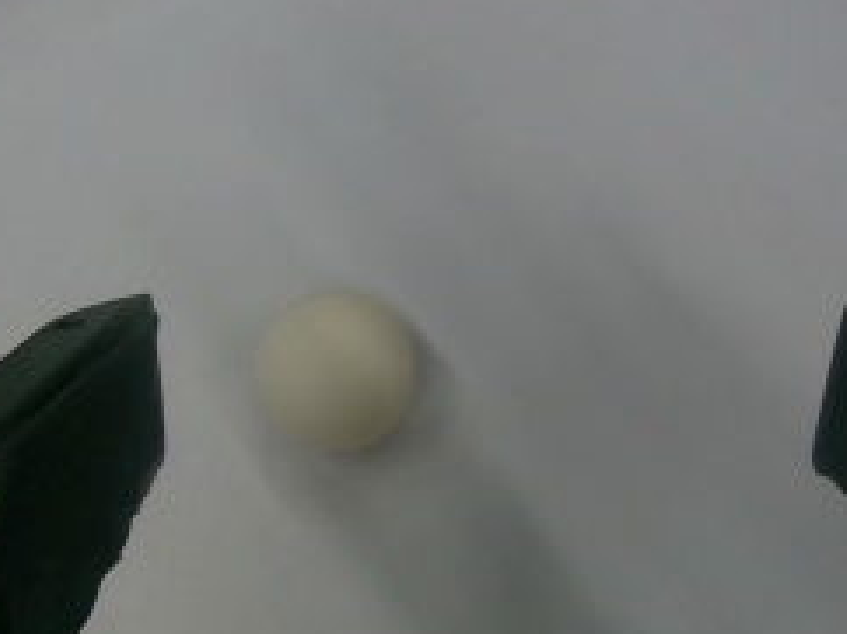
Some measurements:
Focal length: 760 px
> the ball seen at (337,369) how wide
3.9 centimeters.
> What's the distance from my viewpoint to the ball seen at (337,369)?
17.5 centimeters.
